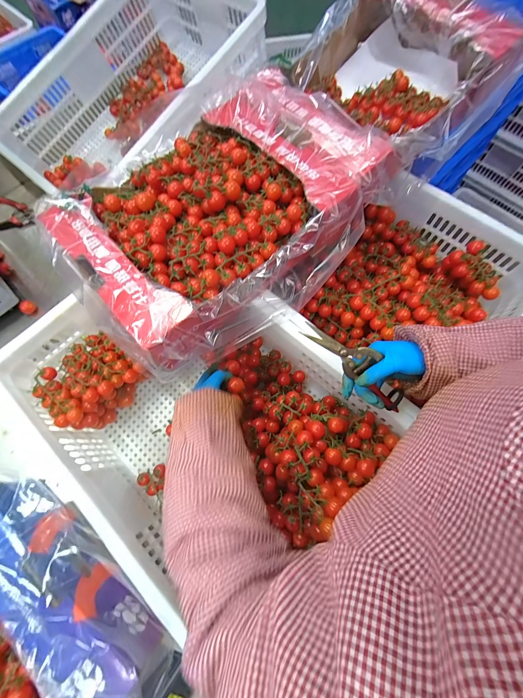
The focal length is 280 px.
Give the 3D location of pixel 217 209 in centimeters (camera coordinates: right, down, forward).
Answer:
(-6.9, -22.0, 44.2)

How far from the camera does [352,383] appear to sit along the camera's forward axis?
388mm

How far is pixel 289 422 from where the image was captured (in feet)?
1.497

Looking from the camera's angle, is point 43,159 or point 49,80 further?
point 43,159

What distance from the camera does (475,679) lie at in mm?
114

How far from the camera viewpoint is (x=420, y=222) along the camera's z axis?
23.96 inches

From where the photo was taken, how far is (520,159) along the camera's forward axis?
1.040 m

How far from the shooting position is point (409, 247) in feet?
1.991

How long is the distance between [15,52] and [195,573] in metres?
2.154

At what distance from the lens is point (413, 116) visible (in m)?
0.536

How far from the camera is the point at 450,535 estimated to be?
0.167 meters

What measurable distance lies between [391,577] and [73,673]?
0.354 meters

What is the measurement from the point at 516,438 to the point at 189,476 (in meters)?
0.301

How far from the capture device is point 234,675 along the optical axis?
0.191 metres

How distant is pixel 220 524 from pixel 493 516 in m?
0.239

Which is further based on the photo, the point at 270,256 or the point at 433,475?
the point at 270,256

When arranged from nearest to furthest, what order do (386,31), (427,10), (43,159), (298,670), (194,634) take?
1. (298,670)
2. (194,634)
3. (427,10)
4. (386,31)
5. (43,159)

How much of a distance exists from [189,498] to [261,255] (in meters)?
0.332

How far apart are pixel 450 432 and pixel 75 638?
1.387 feet

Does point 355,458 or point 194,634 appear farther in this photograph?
point 355,458

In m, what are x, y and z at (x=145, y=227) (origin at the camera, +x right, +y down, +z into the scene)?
(-0.176, -0.182, 0.423)

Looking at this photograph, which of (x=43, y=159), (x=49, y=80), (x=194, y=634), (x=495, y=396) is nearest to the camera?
(x=495, y=396)

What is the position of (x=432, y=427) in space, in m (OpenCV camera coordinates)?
(0.153, 0.070, 0.251)
